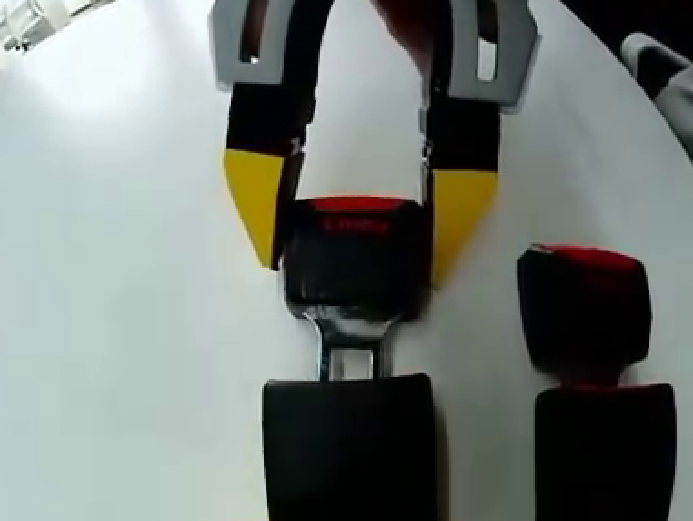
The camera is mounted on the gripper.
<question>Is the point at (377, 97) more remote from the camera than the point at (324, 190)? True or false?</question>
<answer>True.</answer>
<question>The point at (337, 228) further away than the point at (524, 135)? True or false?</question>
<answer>False.</answer>
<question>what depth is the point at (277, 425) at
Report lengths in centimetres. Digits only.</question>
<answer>9.8</answer>
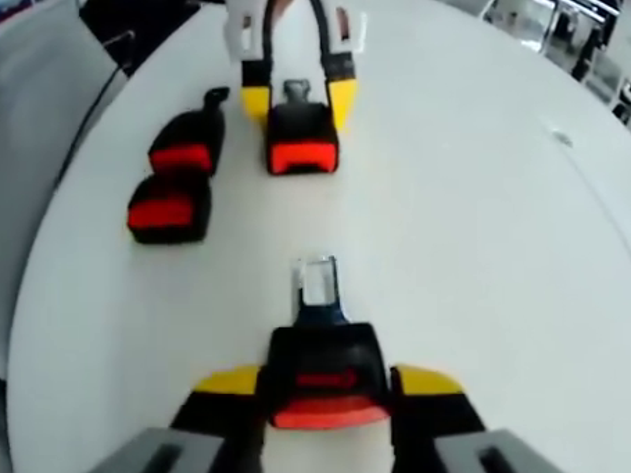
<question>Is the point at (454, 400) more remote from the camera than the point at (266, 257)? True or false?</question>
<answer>False.</answer>
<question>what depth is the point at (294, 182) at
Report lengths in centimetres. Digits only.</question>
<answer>20.8</answer>
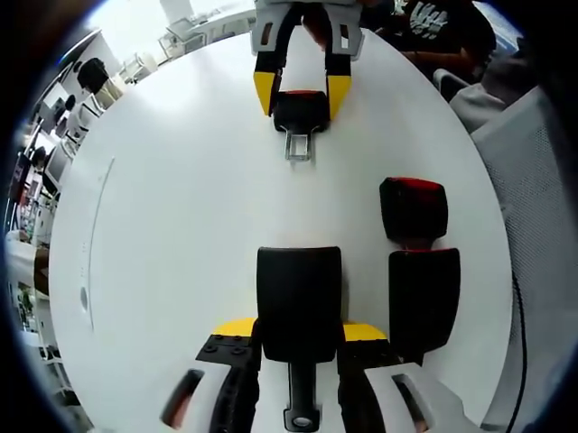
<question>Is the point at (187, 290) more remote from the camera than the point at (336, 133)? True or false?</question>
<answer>False.</answer>
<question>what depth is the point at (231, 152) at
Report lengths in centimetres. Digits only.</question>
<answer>16.7</answer>
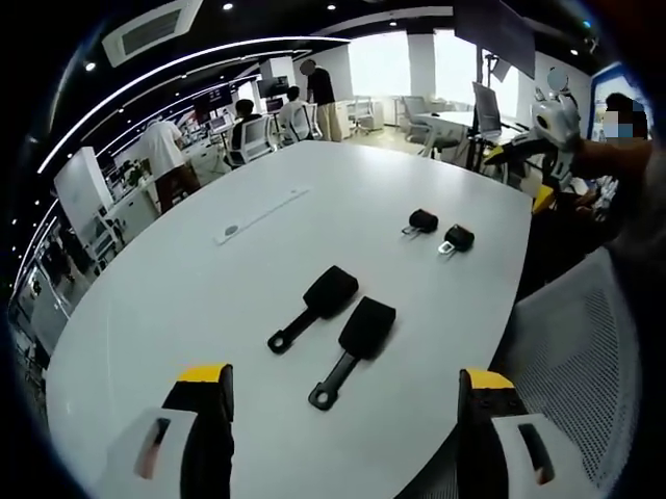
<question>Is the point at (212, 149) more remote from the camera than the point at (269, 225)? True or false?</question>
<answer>True.</answer>
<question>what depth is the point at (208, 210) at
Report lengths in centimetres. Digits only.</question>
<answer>61.8</answer>
